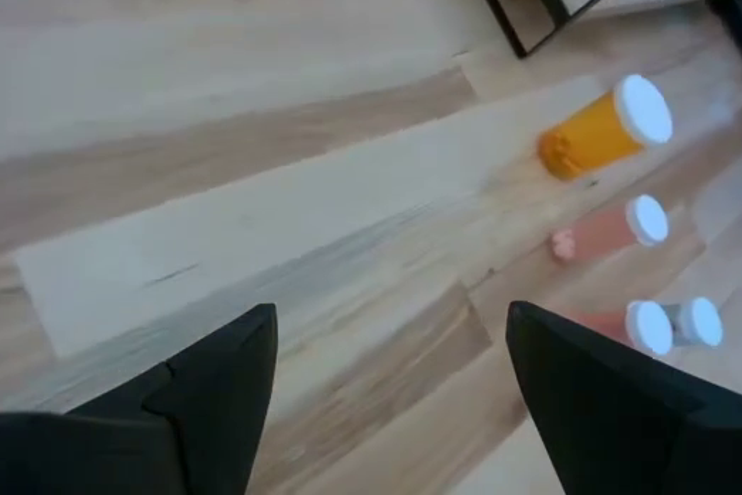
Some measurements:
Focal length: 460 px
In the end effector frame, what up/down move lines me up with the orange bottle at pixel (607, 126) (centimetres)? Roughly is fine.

3 cm up.

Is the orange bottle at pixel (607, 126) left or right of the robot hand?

Right.

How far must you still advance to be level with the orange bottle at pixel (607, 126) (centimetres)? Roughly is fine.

19 cm.

